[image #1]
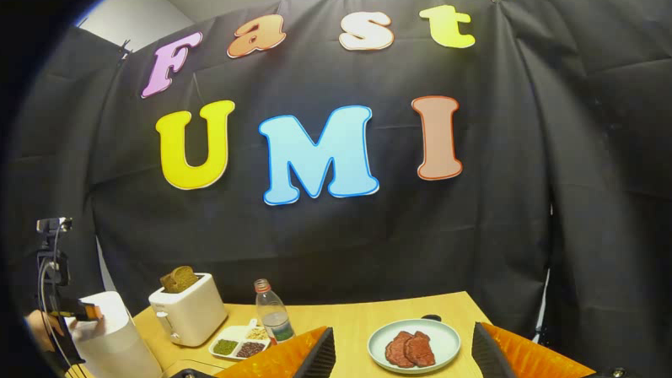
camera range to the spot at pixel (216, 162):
86.0 cm
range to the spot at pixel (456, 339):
43.7 cm
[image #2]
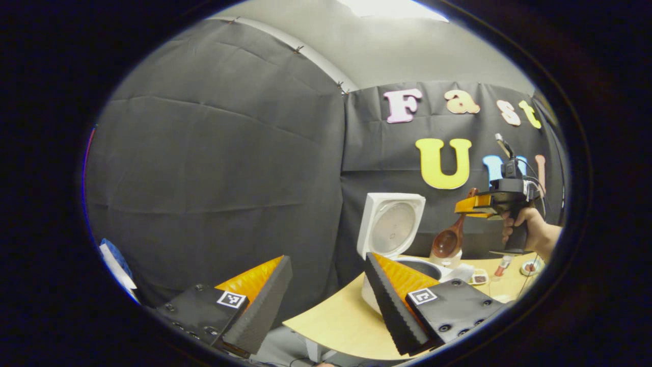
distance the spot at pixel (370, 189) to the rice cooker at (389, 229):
55.8 cm
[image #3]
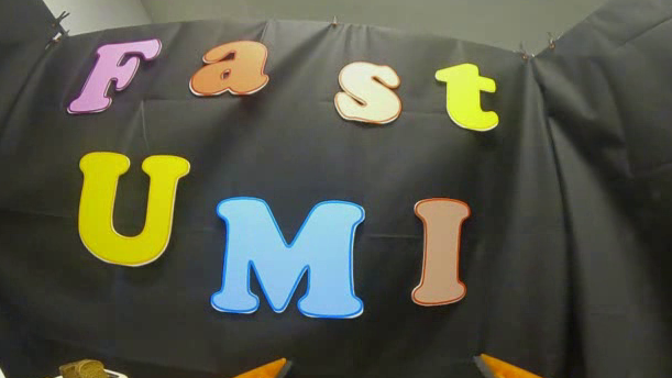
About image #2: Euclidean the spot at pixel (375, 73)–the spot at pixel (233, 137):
302.4 cm
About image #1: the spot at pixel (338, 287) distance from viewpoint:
84.3 cm
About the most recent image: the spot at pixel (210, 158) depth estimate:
89.9 cm
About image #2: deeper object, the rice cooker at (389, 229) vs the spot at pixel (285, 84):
the spot at pixel (285, 84)
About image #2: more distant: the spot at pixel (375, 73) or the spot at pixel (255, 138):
the spot at pixel (375, 73)
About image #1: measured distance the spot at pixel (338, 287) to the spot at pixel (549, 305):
70.3 cm
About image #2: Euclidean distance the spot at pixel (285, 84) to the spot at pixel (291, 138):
35.8 cm
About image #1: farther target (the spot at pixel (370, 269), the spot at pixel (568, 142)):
the spot at pixel (370, 269)
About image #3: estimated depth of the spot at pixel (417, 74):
109.6 cm
